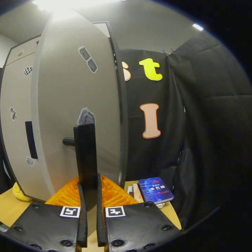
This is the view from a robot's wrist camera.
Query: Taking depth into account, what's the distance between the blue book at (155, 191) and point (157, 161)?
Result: 395 millimeters
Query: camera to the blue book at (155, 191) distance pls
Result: 184 millimeters
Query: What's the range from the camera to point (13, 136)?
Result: 86 millimeters
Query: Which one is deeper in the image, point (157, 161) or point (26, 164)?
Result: point (157, 161)
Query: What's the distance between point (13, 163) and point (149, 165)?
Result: 574 millimeters
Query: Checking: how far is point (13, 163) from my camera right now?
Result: 88 millimeters
